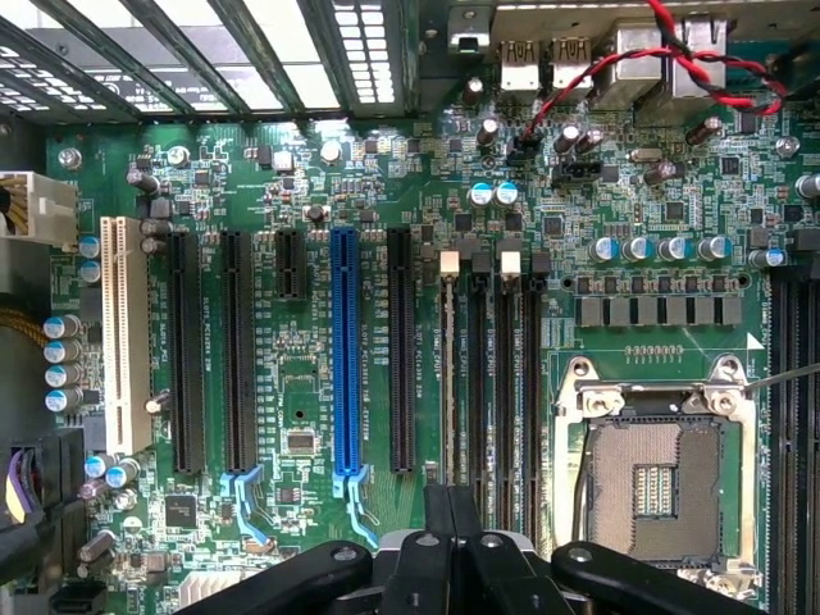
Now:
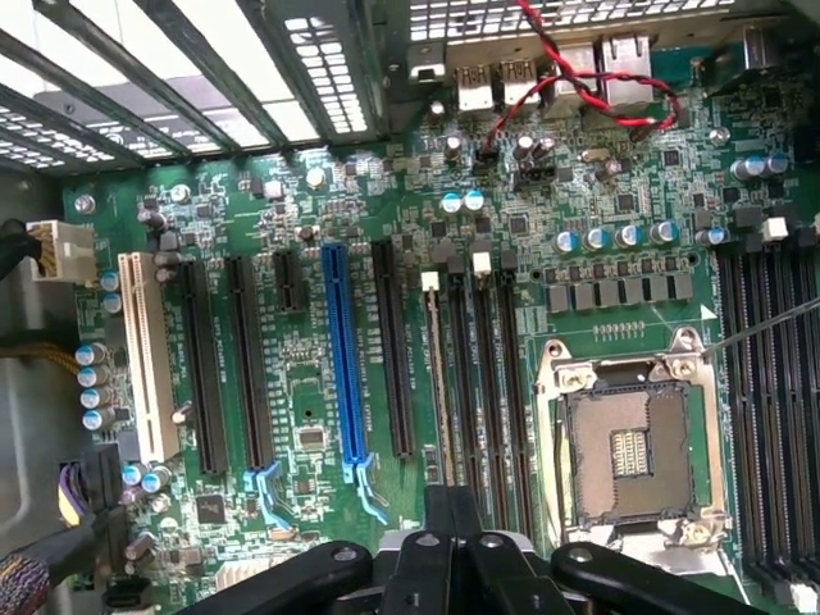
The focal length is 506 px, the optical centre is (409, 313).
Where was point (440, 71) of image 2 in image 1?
[484, 41]
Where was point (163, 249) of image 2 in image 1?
[153, 216]
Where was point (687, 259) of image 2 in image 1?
[737, 280]
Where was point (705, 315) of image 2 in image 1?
[751, 345]
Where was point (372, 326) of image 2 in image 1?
[379, 323]
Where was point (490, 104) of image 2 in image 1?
[535, 86]
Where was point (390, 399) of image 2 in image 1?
[392, 406]
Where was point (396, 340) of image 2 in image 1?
[405, 341]
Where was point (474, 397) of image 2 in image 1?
[486, 413]
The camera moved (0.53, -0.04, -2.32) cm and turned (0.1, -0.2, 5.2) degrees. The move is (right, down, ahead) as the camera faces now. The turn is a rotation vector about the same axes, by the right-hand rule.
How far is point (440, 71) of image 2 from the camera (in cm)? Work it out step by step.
Same point in image 1: (484, 41)
Lens distortion: small
Without the rotation = (484, 41) rotated by (-0.1, 0.2, -5.2) degrees = (461, 36)
Disparity in y = 36 - 71 = -35 px
Pixels from centre = 36 - 313 = -277 px
Depth = (focal length * move down - pixels from centre * move ahead) / disparity = (506 * (-0.04) - (-277) * (-2.32)) / (-35) = (-20.24 - 642.64) / (-35) = -662.88 / (-35) = 18.9 cm
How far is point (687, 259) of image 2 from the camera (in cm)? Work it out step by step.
Same point in image 1: (737, 280)
Lens distortion: small
Without the rotation = (737, 280) rotated by (-0.1, 0.2, -5.2) degrees = (735, 251)
Disparity in x = 735 - 687 = 48 px
Pixels from centre = 735 - 409 = 326 px
Depth = (focal length * move right - pixels from centre * move ahead) / disparity = (506 * 0.53 - 326 * (-2.32)) / 48 = (268.18 - (-756.32)) / 48 = 1024.5 / 48 = 21.3 cm
